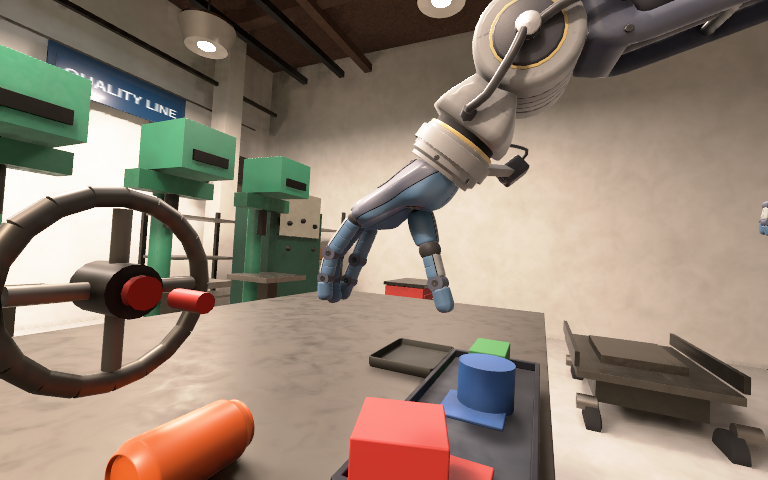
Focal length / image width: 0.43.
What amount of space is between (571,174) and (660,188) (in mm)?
1014

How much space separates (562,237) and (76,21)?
668.5cm

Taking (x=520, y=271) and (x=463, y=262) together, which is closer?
(x=520, y=271)

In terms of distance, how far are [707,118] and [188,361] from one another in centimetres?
578.3

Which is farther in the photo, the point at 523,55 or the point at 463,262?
the point at 463,262

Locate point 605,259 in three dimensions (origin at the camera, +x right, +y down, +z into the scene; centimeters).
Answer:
(291.1, 25.6, 451.9)

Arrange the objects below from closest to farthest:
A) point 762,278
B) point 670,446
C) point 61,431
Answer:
point 61,431
point 670,446
point 762,278

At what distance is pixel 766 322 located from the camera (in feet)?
12.651

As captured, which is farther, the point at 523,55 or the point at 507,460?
the point at 507,460

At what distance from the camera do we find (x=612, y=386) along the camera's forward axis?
2.304m

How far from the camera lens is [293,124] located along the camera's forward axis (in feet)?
22.280

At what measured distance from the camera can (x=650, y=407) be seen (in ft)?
7.266

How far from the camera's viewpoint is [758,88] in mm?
3977

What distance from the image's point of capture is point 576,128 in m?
4.732

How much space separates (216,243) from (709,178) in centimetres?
639.9

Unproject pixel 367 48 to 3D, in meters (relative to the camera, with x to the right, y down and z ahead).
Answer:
(-0.289, -3.356, 6.025)

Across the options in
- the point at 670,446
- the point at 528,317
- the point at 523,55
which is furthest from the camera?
the point at 670,446

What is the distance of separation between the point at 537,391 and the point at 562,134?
514.0 cm

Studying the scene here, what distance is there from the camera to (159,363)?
1.208 feet

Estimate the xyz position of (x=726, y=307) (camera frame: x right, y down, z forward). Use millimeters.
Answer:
(3986, 786, 4001)

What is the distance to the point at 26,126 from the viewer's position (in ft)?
5.507

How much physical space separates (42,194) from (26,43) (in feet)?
5.323

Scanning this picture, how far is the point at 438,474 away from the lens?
0.879ft
